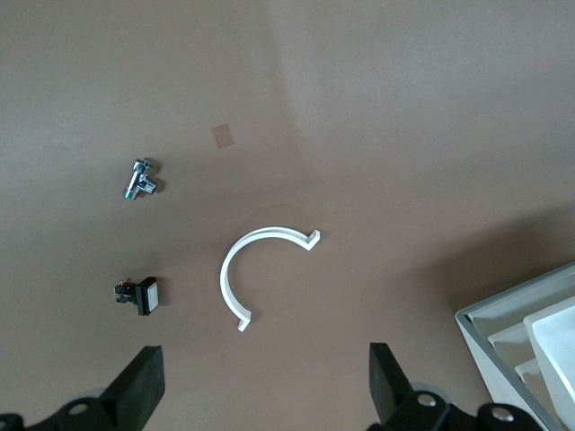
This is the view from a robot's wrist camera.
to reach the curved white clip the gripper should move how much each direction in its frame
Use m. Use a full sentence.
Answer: To bring the fingertips to the curved white clip, the gripper must move 0.008 m to the right, 0.011 m up and 0.347 m forward.
